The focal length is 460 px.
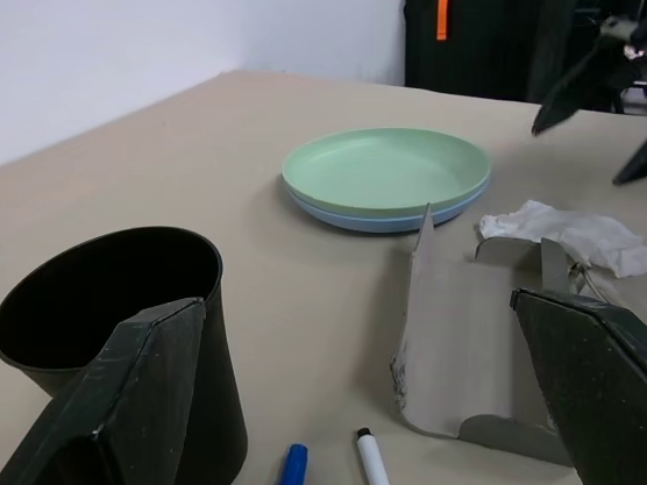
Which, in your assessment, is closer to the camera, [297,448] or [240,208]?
[297,448]

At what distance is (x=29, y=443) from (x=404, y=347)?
0.659ft

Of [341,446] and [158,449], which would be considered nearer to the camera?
[158,449]

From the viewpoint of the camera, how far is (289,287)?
0.333m

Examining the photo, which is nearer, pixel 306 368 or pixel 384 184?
pixel 306 368

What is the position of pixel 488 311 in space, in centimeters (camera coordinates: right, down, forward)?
(10.3, 4.3, 28.7)

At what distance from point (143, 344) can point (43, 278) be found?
134 mm

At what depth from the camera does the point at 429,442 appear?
23.0 centimetres

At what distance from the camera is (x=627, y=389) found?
0.068 metres

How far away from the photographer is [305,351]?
0.930ft

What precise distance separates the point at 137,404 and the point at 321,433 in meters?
0.190

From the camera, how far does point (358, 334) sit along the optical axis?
29.3cm

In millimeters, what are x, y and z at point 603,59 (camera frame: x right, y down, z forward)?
(188, -123, 314)

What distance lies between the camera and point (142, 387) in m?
0.067

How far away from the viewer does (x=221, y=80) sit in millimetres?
770

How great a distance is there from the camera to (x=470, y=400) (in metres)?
0.237

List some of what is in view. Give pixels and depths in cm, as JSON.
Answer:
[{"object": "light blue plate", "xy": [377, 223], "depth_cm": 36.7}]

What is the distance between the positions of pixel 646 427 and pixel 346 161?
429mm
